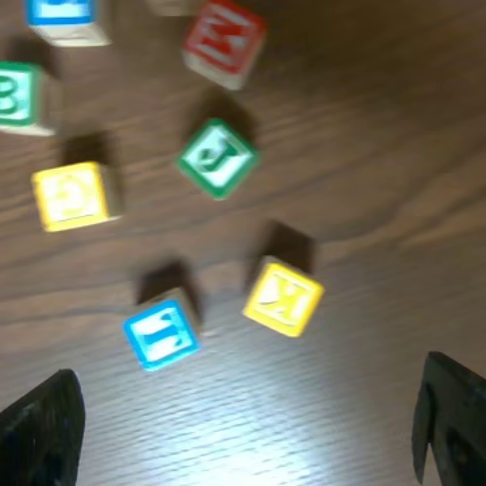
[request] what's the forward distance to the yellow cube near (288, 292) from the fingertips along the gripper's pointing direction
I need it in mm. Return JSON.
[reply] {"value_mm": 120}
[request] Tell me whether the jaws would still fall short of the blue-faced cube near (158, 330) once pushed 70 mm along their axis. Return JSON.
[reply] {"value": true}
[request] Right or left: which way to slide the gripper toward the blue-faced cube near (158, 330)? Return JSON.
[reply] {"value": "left"}
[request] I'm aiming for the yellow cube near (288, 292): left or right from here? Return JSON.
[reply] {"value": "right"}
